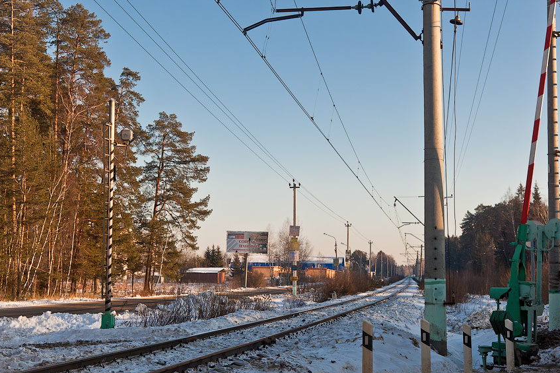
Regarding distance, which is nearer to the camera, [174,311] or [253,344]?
[253,344]

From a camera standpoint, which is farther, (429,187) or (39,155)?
(39,155)

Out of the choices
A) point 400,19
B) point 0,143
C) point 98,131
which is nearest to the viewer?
point 400,19

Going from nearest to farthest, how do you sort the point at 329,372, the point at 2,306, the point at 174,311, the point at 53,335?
the point at 329,372, the point at 53,335, the point at 174,311, the point at 2,306

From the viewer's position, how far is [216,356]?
35.8ft

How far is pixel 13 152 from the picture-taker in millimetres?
33435

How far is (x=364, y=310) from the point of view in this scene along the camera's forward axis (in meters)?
27.2

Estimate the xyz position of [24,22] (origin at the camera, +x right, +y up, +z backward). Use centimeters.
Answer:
(-1829, 1174, -3803)

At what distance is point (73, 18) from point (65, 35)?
5.11ft

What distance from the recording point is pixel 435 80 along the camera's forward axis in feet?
41.3

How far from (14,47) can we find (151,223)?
18825 mm

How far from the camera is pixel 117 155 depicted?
4486 cm

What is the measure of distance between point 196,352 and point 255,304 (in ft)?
50.7

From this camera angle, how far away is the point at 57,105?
4092 centimetres

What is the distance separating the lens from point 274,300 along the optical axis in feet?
122

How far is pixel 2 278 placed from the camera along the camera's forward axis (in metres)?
33.6

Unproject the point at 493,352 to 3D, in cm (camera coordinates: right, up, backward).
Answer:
(465, -362, -1128)

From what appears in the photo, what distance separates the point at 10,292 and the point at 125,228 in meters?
11.8

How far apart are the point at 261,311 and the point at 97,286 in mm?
30333

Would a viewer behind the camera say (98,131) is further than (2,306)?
Yes

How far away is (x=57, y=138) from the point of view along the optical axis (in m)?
38.5

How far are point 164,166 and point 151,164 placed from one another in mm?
1174

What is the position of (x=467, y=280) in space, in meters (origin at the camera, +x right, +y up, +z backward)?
(16.42, -8.20, -45.51)
